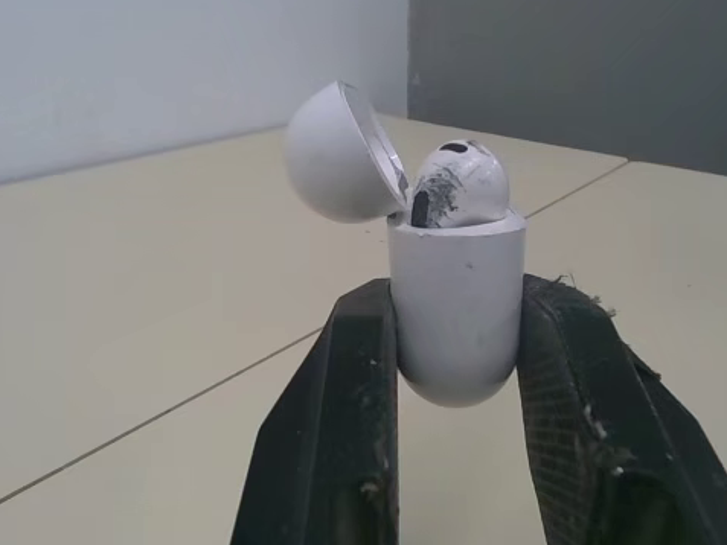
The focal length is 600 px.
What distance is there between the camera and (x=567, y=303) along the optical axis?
3.04 inches

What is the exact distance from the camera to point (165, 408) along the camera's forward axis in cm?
25.5

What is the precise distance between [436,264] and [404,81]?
0.879m

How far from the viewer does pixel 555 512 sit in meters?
0.071

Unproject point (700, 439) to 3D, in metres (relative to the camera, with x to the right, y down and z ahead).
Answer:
(0.036, 0.018, 0.061)

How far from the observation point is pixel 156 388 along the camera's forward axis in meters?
0.267

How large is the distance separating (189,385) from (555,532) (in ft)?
0.724

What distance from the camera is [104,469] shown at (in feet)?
0.737

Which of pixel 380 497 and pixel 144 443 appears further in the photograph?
pixel 144 443

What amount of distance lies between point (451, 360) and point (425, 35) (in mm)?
864

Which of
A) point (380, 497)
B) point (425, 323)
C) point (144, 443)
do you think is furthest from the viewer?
point (144, 443)

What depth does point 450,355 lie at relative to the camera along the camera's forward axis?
0.267 ft

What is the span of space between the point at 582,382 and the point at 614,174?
56.0 centimetres

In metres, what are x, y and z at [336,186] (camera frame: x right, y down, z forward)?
(-0.004, -0.012, 0.081)

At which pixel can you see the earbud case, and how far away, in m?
(454, 323), 0.080 m

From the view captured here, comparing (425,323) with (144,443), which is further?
(144,443)

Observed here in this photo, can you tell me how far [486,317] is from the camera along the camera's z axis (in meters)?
0.080

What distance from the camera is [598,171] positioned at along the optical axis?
577 millimetres
